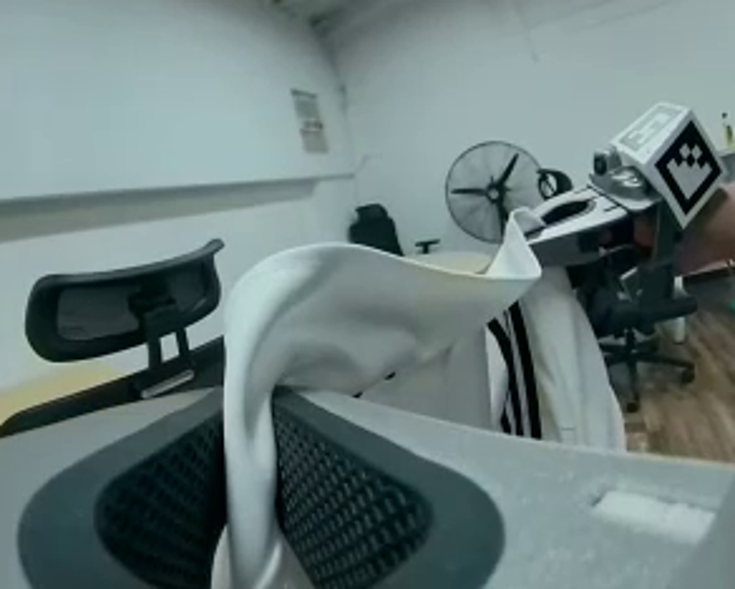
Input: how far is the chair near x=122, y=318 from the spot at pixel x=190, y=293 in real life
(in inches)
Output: They're about 5.5 in apart.
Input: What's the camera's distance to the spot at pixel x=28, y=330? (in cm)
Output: I'd estimate 42.9 cm.
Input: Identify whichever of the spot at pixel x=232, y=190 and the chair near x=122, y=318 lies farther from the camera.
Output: I'd go with the spot at pixel x=232, y=190.
